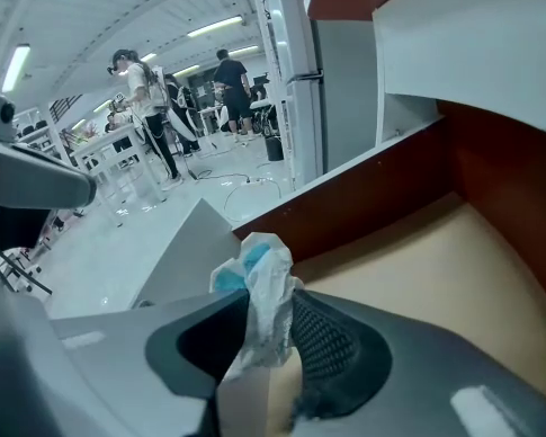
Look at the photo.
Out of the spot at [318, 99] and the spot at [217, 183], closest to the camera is the spot at [318, 99].
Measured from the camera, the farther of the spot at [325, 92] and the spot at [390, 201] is the spot at [325, 92].
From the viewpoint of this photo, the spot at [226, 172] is 171.7 cm away.
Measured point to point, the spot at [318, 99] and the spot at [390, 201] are 24.2 cm apart.
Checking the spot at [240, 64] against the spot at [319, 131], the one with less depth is the spot at [319, 131].
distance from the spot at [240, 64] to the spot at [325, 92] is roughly 287.2 cm
